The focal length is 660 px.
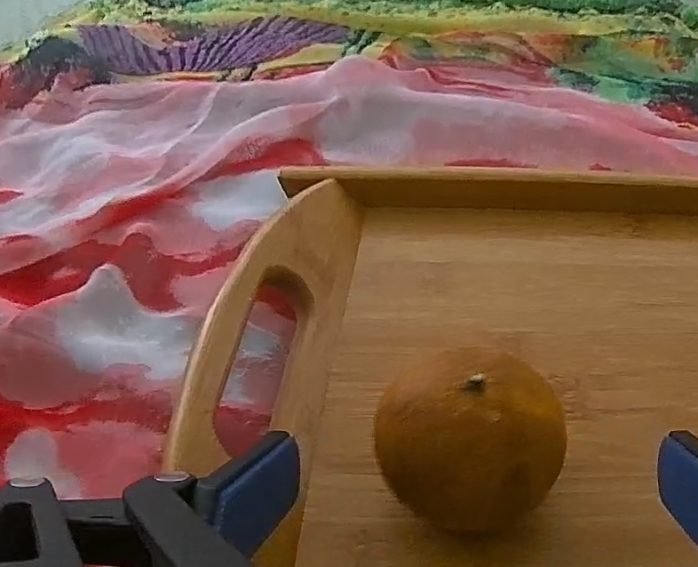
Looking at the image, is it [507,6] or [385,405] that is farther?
[507,6]

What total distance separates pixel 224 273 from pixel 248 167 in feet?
0.292

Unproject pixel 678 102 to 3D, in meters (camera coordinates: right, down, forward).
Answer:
(0.222, -0.126, 0.403)

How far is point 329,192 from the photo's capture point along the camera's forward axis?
0.300 m

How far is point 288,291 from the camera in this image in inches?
9.97

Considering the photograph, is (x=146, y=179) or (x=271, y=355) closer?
(x=271, y=355)

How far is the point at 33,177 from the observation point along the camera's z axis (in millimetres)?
392

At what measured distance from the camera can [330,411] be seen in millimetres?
221

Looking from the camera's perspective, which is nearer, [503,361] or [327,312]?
[503,361]

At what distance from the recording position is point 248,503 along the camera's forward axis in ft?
0.386

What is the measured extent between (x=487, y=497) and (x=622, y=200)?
0.186 metres

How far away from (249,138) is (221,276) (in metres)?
0.111

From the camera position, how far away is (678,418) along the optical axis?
0.199 metres

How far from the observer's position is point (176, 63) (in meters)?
0.517

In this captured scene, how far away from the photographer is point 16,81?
1.642 ft

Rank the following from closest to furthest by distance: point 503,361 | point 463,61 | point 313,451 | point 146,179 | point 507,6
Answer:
point 503,361
point 313,451
point 146,179
point 463,61
point 507,6

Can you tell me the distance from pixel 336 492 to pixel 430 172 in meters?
0.162

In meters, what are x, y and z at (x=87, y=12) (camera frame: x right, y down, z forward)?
(-0.344, -0.331, 0.743)

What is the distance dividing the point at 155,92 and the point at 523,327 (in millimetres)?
329

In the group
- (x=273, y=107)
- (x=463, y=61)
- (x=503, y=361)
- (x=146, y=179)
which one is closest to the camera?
(x=503, y=361)

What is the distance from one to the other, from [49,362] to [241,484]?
0.166 meters

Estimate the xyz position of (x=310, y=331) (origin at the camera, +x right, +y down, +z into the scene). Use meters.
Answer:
(-0.014, 0.017, 0.241)

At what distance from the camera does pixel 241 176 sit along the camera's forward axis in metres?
0.354
